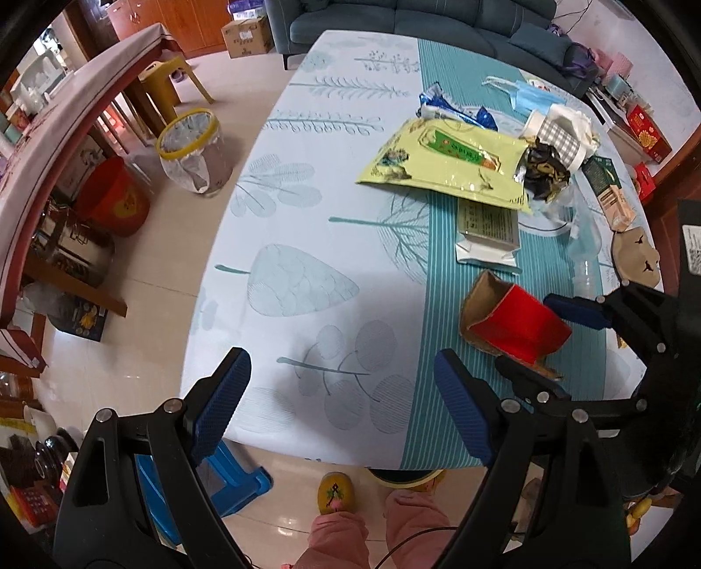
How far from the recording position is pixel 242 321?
0.698 ft

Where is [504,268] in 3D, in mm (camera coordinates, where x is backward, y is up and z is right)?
(-224, 8, 152)

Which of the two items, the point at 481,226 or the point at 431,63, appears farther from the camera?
the point at 431,63

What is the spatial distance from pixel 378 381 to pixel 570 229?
0.29 metres

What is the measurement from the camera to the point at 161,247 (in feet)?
3.43

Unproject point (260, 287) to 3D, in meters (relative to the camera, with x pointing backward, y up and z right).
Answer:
(-0.222, -0.008, -0.071)

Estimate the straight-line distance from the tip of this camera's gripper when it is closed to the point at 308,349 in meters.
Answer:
0.08

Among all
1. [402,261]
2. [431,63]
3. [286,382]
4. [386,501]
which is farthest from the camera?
[386,501]

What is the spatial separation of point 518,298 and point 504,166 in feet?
0.42

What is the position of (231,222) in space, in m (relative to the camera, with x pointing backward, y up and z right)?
(-0.243, 0.053, -0.110)

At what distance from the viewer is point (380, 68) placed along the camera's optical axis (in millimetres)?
342

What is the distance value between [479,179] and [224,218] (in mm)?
240

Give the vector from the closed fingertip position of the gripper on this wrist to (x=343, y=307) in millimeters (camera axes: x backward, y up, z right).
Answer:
(-86, 11, -1)

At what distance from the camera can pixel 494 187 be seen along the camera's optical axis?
0.635 ft

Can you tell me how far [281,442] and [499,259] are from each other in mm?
248

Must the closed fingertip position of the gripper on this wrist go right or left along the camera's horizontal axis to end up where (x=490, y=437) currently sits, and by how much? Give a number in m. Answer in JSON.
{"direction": "right", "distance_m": 0.046}

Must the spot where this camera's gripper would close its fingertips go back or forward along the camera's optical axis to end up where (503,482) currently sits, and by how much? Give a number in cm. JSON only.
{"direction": "back", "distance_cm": 8.6}

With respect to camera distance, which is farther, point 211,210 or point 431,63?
point 211,210

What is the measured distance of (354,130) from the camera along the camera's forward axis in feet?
0.93

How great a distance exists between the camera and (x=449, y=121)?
0.22 metres

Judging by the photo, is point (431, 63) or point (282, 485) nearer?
point (431, 63)

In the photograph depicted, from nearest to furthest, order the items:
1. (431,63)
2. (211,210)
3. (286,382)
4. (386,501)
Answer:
(286,382) → (431,63) → (386,501) → (211,210)

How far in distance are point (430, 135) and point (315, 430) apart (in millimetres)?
276

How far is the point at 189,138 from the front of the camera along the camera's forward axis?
959 millimetres

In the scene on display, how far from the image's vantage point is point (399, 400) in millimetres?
192

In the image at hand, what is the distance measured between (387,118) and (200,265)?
0.98m

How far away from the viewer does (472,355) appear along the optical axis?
20.2cm
